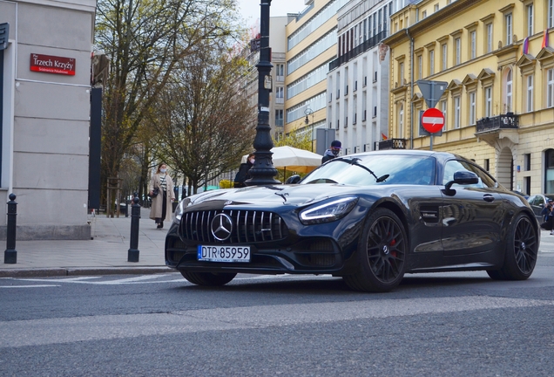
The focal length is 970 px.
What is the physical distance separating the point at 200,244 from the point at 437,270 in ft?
7.62

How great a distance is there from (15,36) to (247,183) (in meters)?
4.95

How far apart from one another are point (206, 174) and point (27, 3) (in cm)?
2902

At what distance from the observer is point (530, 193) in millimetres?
51625

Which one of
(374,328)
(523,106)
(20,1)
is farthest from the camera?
(523,106)

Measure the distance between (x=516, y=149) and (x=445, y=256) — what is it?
45524mm

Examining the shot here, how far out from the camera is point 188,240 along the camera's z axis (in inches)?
340

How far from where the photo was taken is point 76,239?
18.0 m

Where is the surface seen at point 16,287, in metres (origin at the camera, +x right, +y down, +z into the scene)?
(-2.54, 0.97, 9.51)

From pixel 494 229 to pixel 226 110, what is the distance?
118 ft

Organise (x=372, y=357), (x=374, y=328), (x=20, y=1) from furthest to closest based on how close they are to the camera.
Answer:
(x=20, y=1), (x=374, y=328), (x=372, y=357)

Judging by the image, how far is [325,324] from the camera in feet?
19.8

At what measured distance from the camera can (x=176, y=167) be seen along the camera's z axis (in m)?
51.1

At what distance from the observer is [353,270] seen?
809 centimetres

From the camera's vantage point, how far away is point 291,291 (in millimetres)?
8539

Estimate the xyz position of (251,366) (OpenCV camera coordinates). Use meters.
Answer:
(-0.12, 0.84, 4.58)

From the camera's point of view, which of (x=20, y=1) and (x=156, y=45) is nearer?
(x=20, y=1)

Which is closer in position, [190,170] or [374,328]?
[374,328]

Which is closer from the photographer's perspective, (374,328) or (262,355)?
(262,355)

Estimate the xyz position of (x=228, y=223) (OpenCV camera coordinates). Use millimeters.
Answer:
(-412, 301, 8281)

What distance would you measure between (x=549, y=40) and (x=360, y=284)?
4416 cm

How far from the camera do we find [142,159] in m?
61.6

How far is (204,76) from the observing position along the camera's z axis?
146 feet
